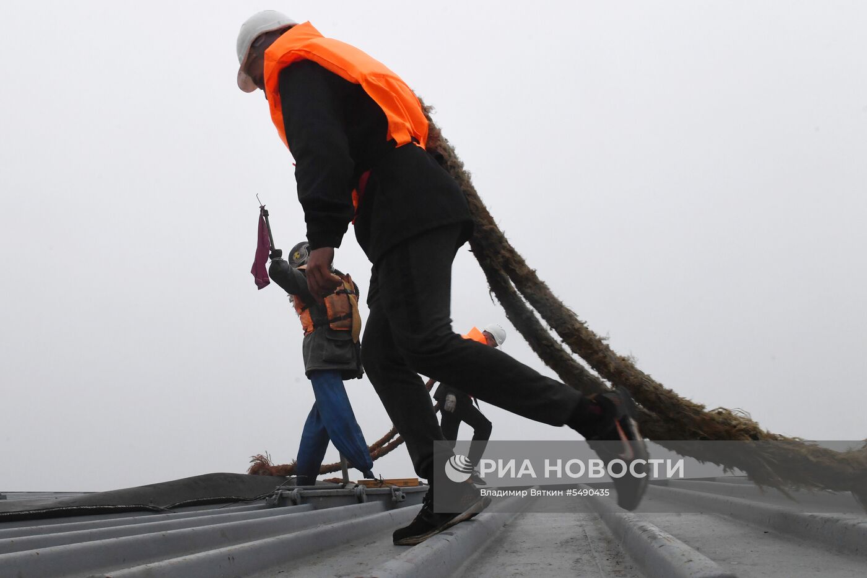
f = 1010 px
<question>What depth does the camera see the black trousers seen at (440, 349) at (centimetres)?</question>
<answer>281.7</answer>
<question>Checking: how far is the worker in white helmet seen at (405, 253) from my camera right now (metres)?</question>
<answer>2.868</answer>
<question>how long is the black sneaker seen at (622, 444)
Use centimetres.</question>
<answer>31.7</answer>
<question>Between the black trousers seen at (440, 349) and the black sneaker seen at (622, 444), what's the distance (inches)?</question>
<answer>21.9</answer>
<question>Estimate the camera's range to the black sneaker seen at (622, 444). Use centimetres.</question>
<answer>267.8</answer>
